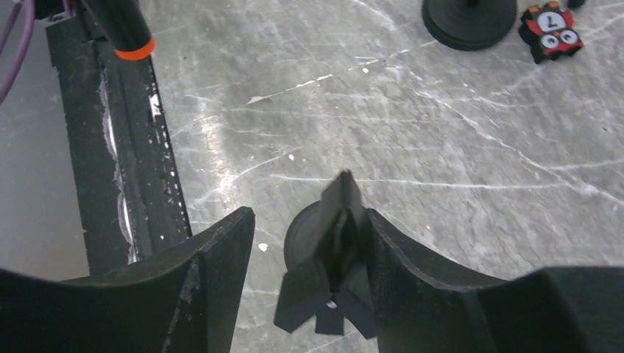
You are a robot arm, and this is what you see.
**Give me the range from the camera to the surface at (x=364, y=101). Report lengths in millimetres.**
386 mm

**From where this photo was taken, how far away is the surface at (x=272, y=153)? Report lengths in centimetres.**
37.7 cm

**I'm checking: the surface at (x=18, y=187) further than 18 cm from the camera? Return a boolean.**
true

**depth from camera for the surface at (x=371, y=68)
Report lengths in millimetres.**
396 mm

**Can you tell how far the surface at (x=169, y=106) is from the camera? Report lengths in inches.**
15.7 in

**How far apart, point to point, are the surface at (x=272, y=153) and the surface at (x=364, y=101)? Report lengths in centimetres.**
12.7 cm

